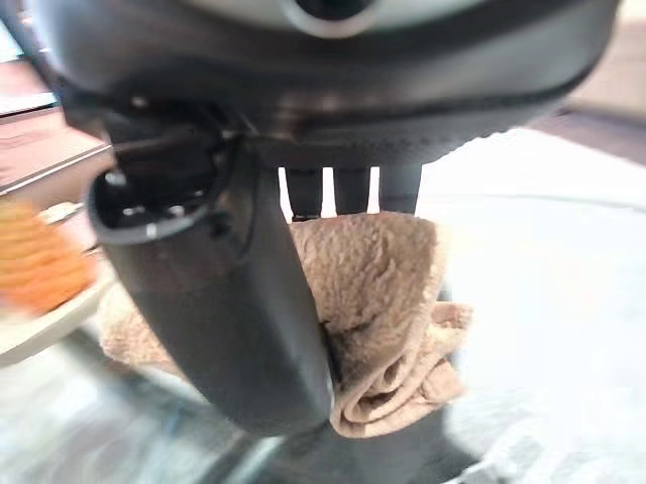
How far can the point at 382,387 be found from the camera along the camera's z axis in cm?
9.0

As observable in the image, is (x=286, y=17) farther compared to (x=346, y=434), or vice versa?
(x=346, y=434)

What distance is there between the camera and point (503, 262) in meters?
0.175

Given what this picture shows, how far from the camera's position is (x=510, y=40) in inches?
1.69

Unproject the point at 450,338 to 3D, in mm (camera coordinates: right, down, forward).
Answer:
(46, 31, 109)

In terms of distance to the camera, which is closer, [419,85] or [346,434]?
[419,85]

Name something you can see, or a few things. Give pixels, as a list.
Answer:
- cloth [388,312]

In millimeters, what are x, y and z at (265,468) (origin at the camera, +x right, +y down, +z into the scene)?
(-24, 91, 128)

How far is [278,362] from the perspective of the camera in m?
0.070

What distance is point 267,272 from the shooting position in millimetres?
61

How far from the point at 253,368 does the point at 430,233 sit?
54 mm

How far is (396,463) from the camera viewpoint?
0.356ft

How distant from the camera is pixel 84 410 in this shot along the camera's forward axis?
20.7 centimetres

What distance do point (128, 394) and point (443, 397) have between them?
20.5 centimetres

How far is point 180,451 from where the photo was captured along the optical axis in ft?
0.503

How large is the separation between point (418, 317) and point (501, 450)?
6.5 cm

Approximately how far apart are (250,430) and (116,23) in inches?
3.51
